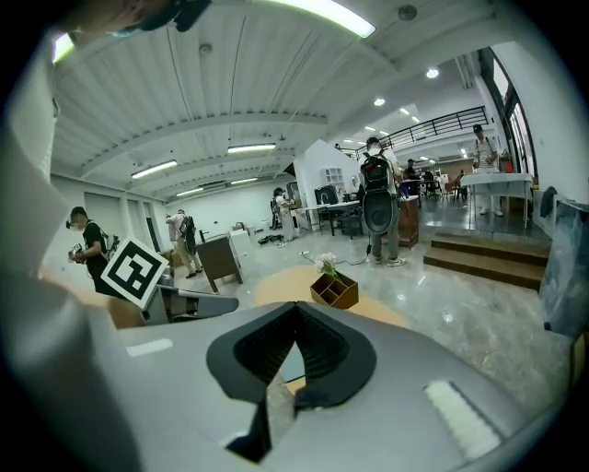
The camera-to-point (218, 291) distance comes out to 1.81 m.
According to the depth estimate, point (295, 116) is 2.31 m from the camera.
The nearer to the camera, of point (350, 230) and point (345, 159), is point (350, 230).
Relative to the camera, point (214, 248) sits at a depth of 1.72 m.
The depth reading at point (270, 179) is 4.97 m.
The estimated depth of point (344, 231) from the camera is 3.24 m.
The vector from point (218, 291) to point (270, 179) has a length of 4.30 m.
